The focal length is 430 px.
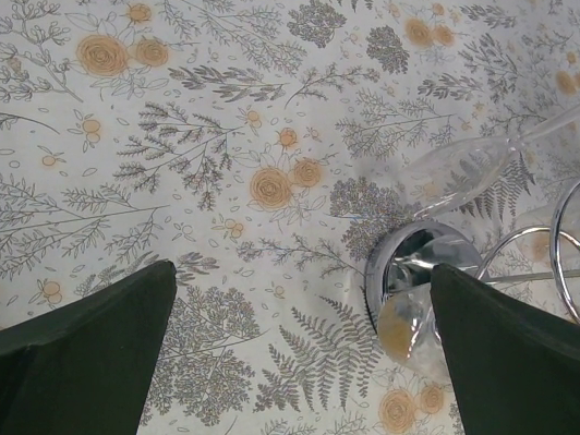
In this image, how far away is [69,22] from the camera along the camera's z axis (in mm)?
363

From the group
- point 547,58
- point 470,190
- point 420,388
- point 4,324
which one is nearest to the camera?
point 4,324

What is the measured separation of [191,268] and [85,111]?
6.07 inches

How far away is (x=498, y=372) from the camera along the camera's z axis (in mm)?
95

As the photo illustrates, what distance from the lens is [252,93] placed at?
0.41 meters

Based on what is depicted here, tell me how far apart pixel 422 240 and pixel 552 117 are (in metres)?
0.32

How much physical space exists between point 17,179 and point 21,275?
72 millimetres

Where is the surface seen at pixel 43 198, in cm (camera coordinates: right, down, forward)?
(-18.6, -1.4, 32.6)

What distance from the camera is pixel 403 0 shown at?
1.688 ft

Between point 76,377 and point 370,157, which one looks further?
point 370,157

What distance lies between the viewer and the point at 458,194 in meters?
0.47

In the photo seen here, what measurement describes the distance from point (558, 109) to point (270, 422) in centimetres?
56.1

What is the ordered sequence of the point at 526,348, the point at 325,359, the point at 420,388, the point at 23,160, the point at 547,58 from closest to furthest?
the point at 526,348 → the point at 23,160 → the point at 325,359 → the point at 420,388 → the point at 547,58

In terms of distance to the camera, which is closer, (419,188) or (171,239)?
(171,239)

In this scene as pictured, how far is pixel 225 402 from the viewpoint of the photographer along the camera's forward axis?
339 millimetres

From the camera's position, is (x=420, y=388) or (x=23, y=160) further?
(x=420, y=388)

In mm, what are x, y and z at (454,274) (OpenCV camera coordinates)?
(50, 17, 127)

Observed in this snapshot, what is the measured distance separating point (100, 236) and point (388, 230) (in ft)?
0.87

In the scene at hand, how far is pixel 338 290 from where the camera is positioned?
15.56 inches

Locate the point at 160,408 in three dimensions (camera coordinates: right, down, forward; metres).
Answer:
(-0.097, 0.144, 0.322)

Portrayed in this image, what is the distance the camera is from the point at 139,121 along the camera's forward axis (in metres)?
0.36

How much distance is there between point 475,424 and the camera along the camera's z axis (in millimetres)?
108

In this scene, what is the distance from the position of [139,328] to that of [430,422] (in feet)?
1.21
